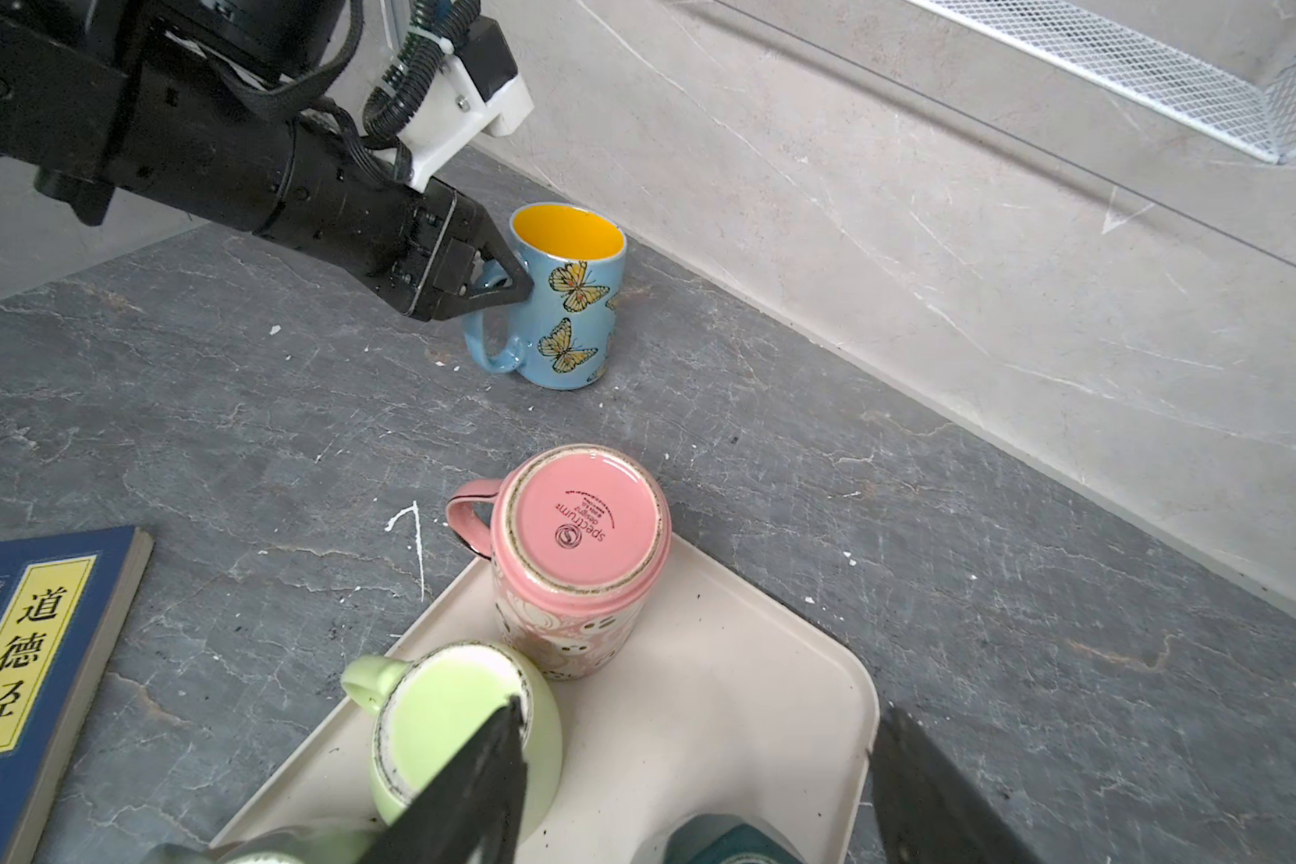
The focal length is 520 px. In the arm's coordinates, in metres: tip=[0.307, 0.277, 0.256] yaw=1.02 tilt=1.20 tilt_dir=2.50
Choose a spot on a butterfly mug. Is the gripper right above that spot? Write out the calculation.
Butterfly mug: at (574, 300)
Where the gripper would land: (605, 858)
Error right in the picture ≈ -0.071 m
Error up in the picture ≈ 0.295 m
Picture right, in the arm's axes = (cos(yaw), sin(yaw)) = (cos(1.02), sin(1.02)) = (0.523, 0.852)
Picture up, in the arm's axes = (-sin(yaw), cos(yaw)) = (-0.852, 0.523)
Move = error right * picture right + error up * picture up = -0.071 * (0.523, 0.852) + 0.295 * (-0.852, 0.523) = (-0.288, 0.094) m
New position = tip + move = (0.307, 0.277) + (-0.288, 0.094) = (0.019, 0.371) m
Length of the move = sqrt((-0.288)^2 + 0.094^2) = 0.303 m
Lined up (within 0.02 m)? 0.303 >= 0.02, so no
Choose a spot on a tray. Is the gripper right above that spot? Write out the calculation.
Tray: at (739, 609)
Where the gripper would land: (605, 858)
Error right in the picture ≈ 0.073 m
Error up in the picture ≈ 0.131 m
Picture right, in the arm's axes = (cos(yaw), sin(yaw)) = (cos(1.02), sin(1.02)) = (0.523, 0.852)
Picture up, in the arm's axes = (-sin(yaw), cos(yaw)) = (-0.852, 0.523)
Move = error right * picture right + error up * picture up = 0.073 * (0.523, 0.852) + 0.131 * (-0.852, 0.523) = (-0.073, 0.131) m
New position = tip + move = (0.307, 0.277) + (-0.073, 0.131) = (0.234, 0.408) m
Length of the move = sqrt((-0.073)^2 + 0.131^2) = 0.150 m
Lined up (within 0.02 m)? 0.150 >= 0.02, so no
